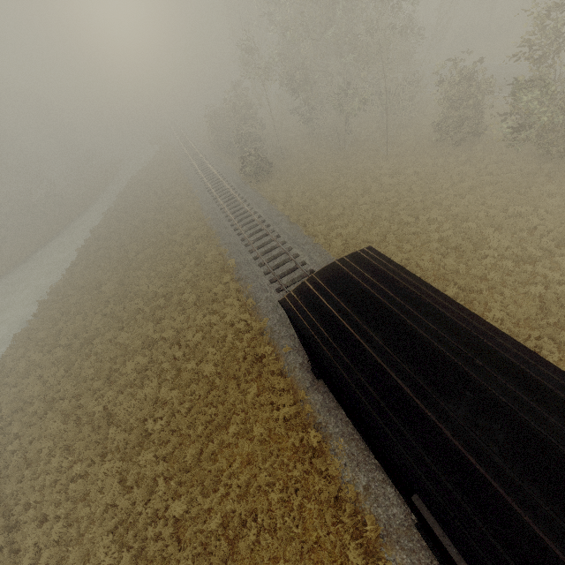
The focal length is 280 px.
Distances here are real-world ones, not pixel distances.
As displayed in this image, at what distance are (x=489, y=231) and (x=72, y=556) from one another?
22710 millimetres

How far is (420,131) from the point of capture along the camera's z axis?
2533 cm

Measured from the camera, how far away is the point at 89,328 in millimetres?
20484

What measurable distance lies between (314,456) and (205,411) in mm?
5451

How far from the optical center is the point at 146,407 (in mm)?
13406

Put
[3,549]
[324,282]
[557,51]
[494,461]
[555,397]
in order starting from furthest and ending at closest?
[557,51] → [3,549] → [324,282] → [555,397] → [494,461]

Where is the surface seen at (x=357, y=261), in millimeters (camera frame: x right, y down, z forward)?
(2282, -627, 8539)

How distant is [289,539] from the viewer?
8945 millimetres

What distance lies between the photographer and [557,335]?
10180 millimetres

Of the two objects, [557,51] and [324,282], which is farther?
[557,51]

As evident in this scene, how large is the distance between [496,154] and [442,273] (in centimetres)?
1207

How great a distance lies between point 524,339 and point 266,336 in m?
10.8

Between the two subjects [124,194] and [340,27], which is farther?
[124,194]

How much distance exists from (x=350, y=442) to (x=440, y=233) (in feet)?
39.8

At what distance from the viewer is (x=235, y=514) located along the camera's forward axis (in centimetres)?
967

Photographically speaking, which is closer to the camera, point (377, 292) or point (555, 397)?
point (555, 397)

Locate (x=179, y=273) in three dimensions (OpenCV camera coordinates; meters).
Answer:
(-8.01, -0.72, 22.00)

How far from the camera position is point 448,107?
19609mm

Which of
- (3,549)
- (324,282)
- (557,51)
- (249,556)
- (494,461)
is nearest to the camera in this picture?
(494,461)

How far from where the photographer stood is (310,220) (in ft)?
68.2
